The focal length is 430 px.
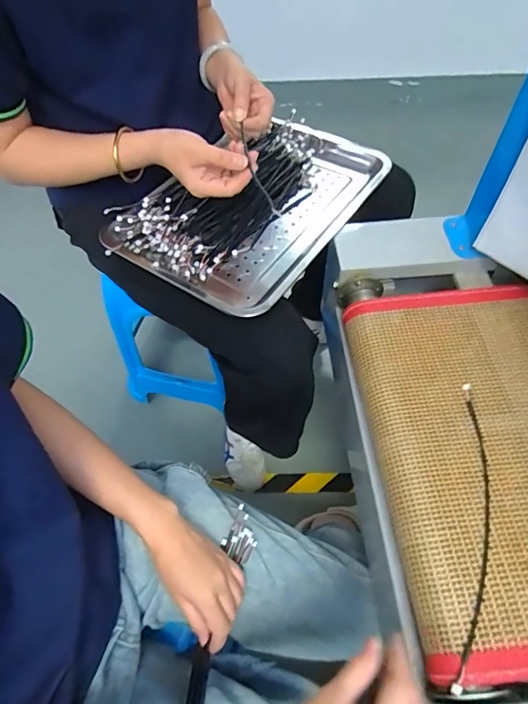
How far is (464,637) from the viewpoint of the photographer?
1.187 feet

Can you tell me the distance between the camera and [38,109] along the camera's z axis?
57.2 centimetres

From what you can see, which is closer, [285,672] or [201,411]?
[285,672]

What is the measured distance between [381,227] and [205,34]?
44.1cm

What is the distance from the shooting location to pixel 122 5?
0.552 meters

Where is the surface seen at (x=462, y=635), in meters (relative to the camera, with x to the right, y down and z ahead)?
(0.166, 0.237, 0.363)

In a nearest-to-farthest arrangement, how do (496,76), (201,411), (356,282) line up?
(356,282) < (201,411) < (496,76)

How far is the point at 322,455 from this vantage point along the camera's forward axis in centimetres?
100.8

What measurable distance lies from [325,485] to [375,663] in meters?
0.696

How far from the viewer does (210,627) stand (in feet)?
1.353

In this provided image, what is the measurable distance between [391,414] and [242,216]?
34.5cm

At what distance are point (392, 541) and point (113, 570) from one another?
0.278 metres

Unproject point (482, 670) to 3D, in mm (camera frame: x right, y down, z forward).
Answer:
(175, 254, 347)

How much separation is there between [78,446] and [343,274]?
378mm

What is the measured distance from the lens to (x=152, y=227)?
611mm

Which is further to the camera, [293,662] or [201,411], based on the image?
[201,411]

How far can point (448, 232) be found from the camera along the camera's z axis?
0.601 m

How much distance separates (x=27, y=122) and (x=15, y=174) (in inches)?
2.70

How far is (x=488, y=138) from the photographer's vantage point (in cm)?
153.4

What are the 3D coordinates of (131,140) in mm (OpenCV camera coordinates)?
(-169, -269, 552)

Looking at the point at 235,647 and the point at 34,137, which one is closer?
the point at 235,647

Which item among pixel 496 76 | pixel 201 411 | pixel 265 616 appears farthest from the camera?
pixel 496 76

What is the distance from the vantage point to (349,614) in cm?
50.2
